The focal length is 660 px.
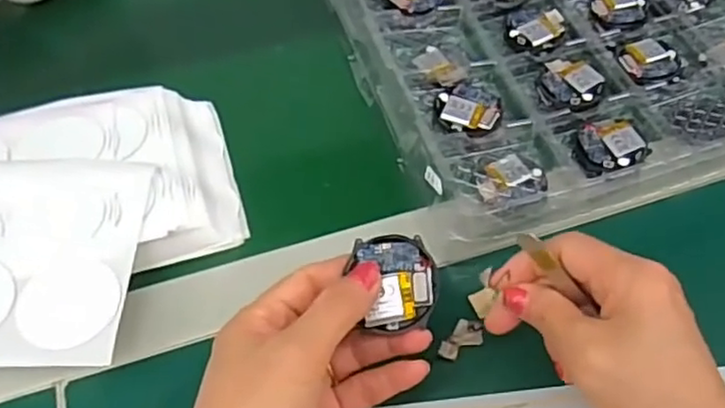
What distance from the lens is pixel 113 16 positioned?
57.4 centimetres

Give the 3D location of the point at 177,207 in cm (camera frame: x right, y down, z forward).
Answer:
(-9.2, 0.2, 37.5)

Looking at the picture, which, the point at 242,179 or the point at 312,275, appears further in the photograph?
the point at 242,179

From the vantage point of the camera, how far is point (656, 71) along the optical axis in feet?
1.354

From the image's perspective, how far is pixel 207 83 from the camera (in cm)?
79.0

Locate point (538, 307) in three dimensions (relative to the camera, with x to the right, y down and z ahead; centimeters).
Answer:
(7.7, 4.5, 28.0)

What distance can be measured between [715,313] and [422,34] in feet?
0.893

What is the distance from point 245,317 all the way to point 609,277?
0.151 metres

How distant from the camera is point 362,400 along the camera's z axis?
304mm

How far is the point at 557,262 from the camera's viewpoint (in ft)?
0.902

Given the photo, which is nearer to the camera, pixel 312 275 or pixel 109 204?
pixel 312 275

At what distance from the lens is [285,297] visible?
300 mm

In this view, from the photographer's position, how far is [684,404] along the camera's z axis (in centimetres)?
23.2

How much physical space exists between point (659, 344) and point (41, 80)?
497mm

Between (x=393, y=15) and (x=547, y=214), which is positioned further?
(x=393, y=15)

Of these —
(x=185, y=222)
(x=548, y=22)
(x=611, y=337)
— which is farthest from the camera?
(x=548, y=22)

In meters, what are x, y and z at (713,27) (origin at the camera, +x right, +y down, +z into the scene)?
(0.255, -0.129, 0.441)

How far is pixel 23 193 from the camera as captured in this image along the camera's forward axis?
0.376 metres

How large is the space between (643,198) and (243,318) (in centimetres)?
23.1

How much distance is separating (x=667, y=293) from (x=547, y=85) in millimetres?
208

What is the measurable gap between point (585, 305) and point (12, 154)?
307 mm

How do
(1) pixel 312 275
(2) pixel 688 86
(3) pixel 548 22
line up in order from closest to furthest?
1. (1) pixel 312 275
2. (2) pixel 688 86
3. (3) pixel 548 22

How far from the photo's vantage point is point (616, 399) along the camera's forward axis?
0.241m
